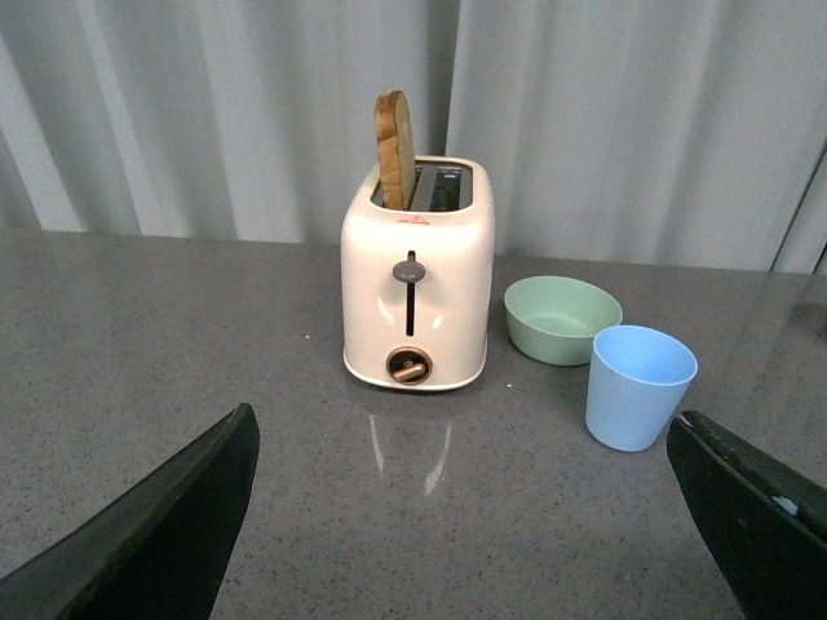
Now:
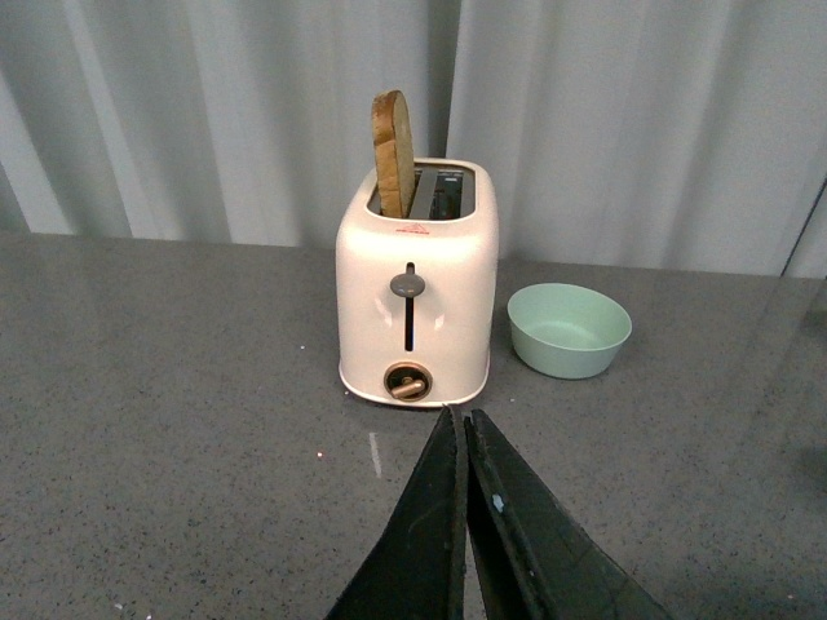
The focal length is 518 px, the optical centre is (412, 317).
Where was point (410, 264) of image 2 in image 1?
[411, 252]
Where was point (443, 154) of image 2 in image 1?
[443, 152]
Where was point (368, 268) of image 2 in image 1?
[372, 255]
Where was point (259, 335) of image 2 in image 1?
[265, 325]
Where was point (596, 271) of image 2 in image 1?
[591, 266]
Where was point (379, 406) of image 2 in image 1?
[381, 390]
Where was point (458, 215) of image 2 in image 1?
[456, 208]
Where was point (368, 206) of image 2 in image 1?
[371, 199]
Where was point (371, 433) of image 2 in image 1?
[374, 415]
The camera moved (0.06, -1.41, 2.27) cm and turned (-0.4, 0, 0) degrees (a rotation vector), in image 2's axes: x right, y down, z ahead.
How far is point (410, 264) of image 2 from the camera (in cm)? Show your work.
Match in image 1: (411, 252)
Lens distortion: small
With the camera's turn undone = (411, 252) rotated by (0.4, 0, 0) degrees = (411, 248)
Parallax in y = 248 - 264 = -16 px
Pixels from centre = 248 - 317 = -69 px
Depth = (focal length × move down - pixels from centre × move ahead) / parallax = (518 × (-1.41) - (-69) × 2.27) / (-16) = (-730.38 - (-156.63)) / (-16) = -573.75 / (-16) = 35.9 cm
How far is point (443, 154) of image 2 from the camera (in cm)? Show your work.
Match in image 1: (443, 152)
Lens distortion: small
With the camera's turn undone = (443, 152) rotated by (0.4, 0, 0) degrees = (443, 148)
Parallax in y = 148 - 154 = -6 px, too small to triangulate
Depth ≈ 65.5 cm
